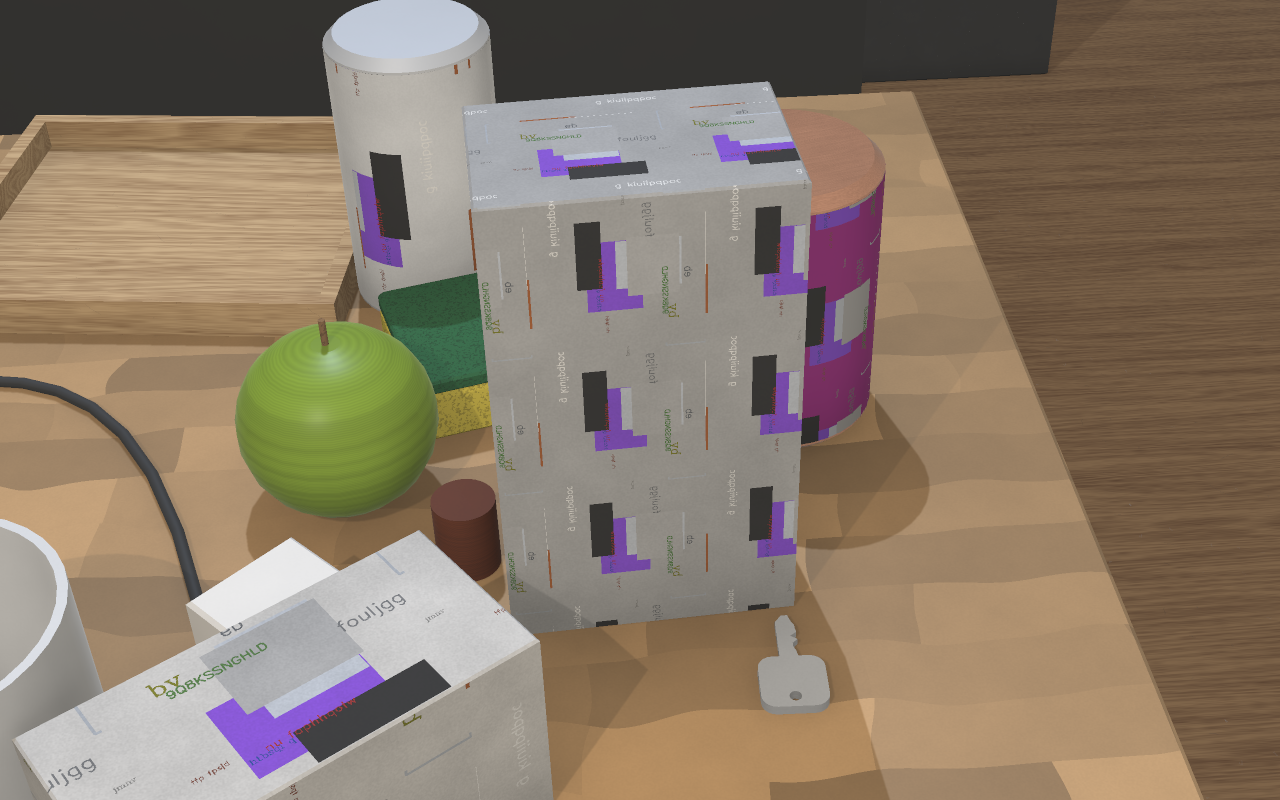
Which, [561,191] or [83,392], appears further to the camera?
[83,392]

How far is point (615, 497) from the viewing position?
533 mm

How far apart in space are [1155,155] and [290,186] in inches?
85.23

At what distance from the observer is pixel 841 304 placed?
60.3 cm

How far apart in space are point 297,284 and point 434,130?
0.118m

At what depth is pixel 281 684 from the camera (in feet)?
1.492

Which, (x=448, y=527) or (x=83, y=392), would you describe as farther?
(x=83, y=392)

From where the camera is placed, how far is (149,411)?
26.38 inches

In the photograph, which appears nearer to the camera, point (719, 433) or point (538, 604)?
point (719, 433)

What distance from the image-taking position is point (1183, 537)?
6.489 feet

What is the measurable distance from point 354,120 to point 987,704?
0.328 metres

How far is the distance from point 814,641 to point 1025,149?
2.297 m

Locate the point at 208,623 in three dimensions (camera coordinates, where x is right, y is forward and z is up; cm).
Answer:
(-13.3, 51.7, -6.9)

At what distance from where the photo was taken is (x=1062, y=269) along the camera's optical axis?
96.23 inches

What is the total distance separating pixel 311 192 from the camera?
31.50 inches

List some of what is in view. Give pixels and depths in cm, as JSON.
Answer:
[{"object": "key", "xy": [792, 676], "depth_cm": 54.2}, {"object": "cap", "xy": [467, 526], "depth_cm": 57.1}]

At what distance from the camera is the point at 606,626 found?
22.34 inches

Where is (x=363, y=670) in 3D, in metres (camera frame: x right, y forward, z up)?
(-0.075, 0.458, -0.074)
